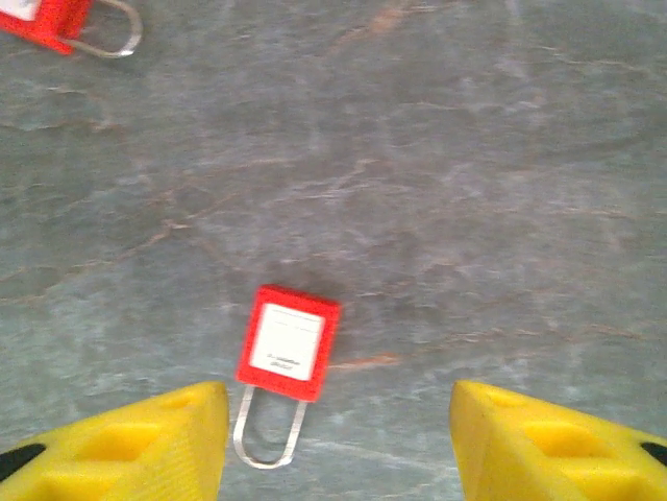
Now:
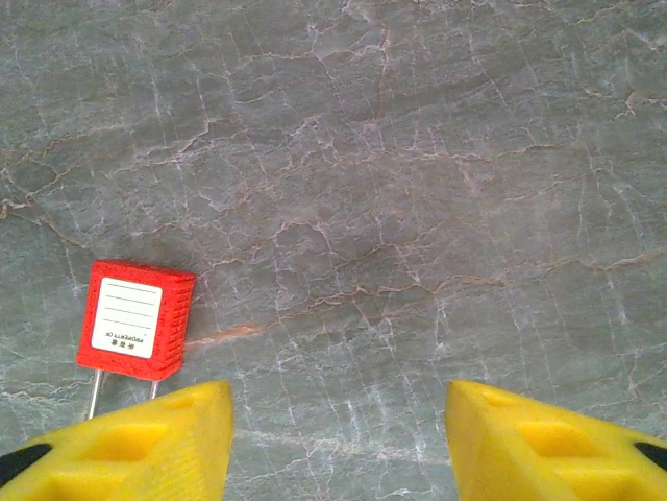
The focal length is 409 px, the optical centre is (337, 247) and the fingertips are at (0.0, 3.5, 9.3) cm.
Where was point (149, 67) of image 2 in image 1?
[310, 107]
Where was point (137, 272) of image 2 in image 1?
[295, 300]
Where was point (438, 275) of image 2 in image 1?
[573, 323]
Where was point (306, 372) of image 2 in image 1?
[440, 402]
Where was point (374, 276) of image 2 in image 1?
[512, 318]
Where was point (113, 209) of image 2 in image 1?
[266, 236]
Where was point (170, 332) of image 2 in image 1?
[325, 358]
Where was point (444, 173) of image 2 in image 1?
[586, 228]
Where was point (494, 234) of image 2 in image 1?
[632, 289]
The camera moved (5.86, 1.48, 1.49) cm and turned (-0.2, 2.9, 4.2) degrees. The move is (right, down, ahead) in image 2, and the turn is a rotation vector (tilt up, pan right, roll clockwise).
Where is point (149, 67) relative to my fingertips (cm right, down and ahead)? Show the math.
In image 1: (310, 107)
Lens distortion: small
Corrected for the turn = (310, 107) rotated by (0.2, -2.9, -4.2) degrees = (279, 108)
Shift in x = 279 - 149 = 130 px
Pixels from centre = 279 - 337 = -58 px
Depth = (focal length * move right - pixels from centre * move ahead) / shift = (409 * 5.86 - (-58) * 1.49) / 130 = (2396.74 - (-86.42)) / 130 = 2483.16 / 130 = 19.1 cm
Right of the camera = (x - centre x) * depth / focal length = (149 - 337) * 19.1 / 409 = -8.8 cm
Down from the camera = (y - centre y) * depth / focal length = (67 - 247) * 19.1 / 409 = -8.4 cm
From the fingertips = (right, down, depth) - fingertips = (-8.8, -8.4, 19.1) - (0.0, 3.5, 9.3) = (-8.8, -11.9, 9.8) cm
Would closing now pinch that exact spot? no
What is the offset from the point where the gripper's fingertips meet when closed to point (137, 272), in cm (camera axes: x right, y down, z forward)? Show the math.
In image 1: (295, 300)
Lens distortion: small
Corrected for the turn = (295, 300) rotated by (0.2, -2.9, -4.2) degrees = (278, 303)
Shift in x = 278 - 137 = 141 px
Pixels from centre = 278 - 337 = -59 px
Depth = (focal length * move right - pixels from centre * move ahead) / shift = (409 * 5.86 - (-59) * 1.49) / 141 = (2396.74 - (-87.91)) / 141 = 2484.65 / 141 = 17.6 cm
Right of the camera = (x - centre x) * depth / focal length = (137 - 337) * 17.6 / 409 = -8.6 cm
Down from the camera = (y - centre y) * depth / focal length = (272 - 247) * 17.6 / 409 = 1.1 cm
From the fingertips = (right, down, depth) - fingertips = (-8.6, 1.1, 17.6) - (0.0, 3.5, 9.3) = (-8.6, -2.4, 8.3) cm
Would closing now pinch that exact spot? no
